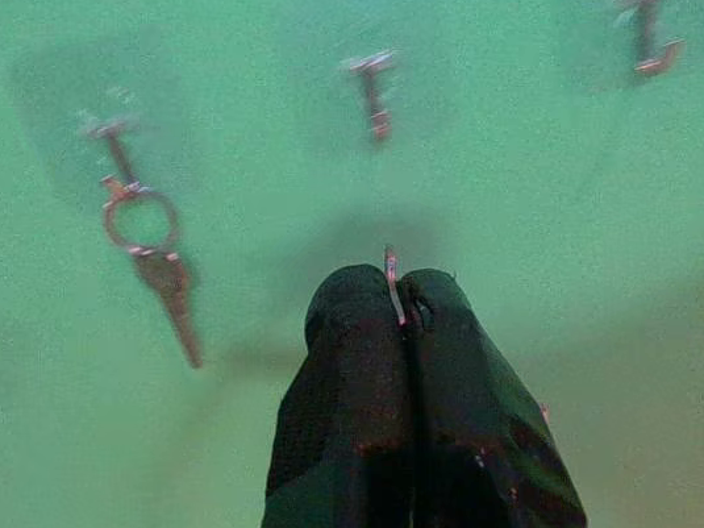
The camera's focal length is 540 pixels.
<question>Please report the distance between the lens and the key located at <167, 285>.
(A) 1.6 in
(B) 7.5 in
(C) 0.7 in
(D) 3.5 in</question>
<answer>B</answer>
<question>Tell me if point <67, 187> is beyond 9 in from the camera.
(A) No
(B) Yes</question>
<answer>A</answer>
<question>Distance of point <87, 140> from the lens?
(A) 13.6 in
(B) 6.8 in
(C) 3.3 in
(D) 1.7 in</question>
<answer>B</answer>
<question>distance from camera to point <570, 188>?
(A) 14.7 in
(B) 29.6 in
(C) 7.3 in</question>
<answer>C</answer>
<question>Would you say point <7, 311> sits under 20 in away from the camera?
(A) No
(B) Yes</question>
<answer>B</answer>
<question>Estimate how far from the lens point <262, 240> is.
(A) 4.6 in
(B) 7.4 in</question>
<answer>B</answer>
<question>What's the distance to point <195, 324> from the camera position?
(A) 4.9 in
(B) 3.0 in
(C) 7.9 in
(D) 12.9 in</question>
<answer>C</answer>
